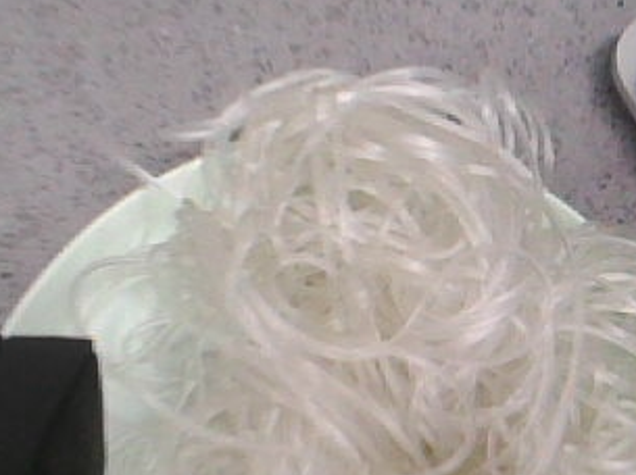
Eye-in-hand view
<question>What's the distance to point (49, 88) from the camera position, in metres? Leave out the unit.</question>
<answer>0.307</answer>
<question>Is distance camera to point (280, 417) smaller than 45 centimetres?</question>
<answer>yes</answer>
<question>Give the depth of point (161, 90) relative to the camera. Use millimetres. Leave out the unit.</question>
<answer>308</answer>
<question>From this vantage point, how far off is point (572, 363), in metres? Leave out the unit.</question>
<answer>0.215</answer>
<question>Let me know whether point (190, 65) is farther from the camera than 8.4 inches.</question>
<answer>yes</answer>
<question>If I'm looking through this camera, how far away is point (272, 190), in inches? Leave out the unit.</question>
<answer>8.7</answer>
